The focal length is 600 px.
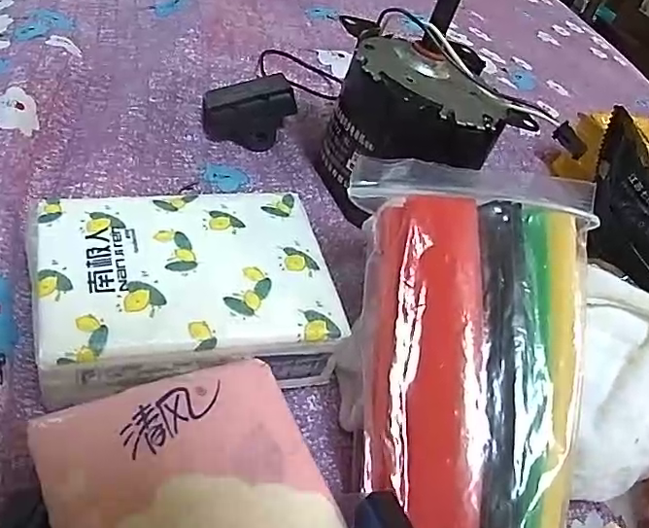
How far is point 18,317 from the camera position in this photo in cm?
13.4

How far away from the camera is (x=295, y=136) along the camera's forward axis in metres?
0.237

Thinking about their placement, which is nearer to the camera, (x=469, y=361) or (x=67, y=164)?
(x=469, y=361)

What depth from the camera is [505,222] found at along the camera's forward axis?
142mm

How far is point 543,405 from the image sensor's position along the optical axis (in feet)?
0.424

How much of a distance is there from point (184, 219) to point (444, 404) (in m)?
0.077

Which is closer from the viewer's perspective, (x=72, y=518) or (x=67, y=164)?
(x=72, y=518)

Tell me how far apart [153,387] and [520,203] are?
0.097 m

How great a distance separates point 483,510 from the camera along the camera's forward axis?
0.120 metres

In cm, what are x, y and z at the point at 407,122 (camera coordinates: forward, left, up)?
(18.4, -2.7, 4.5)

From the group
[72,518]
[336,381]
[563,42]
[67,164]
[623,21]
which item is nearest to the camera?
[72,518]

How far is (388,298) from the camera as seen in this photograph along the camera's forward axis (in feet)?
0.455

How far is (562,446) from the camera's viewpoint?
0.420 ft

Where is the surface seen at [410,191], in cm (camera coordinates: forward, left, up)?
(14.8, -2.2, 1.8)

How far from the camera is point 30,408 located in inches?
4.72

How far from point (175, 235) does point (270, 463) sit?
0.062m

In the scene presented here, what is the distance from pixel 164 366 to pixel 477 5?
508 mm

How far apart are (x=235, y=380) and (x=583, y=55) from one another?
54.7 centimetres

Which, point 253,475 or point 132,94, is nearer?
point 253,475

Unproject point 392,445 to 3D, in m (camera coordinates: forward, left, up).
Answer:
(0.127, -0.016, -0.039)

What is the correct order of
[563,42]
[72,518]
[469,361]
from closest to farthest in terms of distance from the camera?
1. [72,518]
2. [469,361]
3. [563,42]

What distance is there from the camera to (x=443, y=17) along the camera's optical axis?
0.192 m
